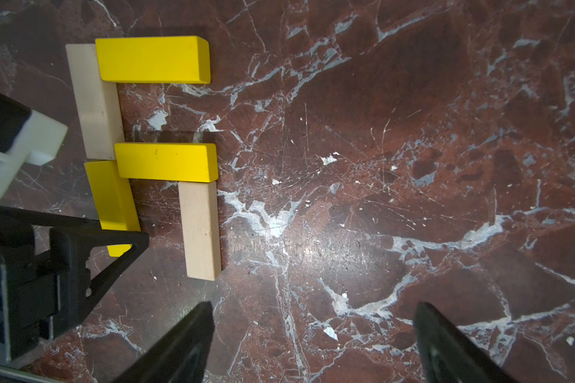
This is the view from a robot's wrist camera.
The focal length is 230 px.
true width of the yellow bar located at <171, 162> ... 1.2 inches
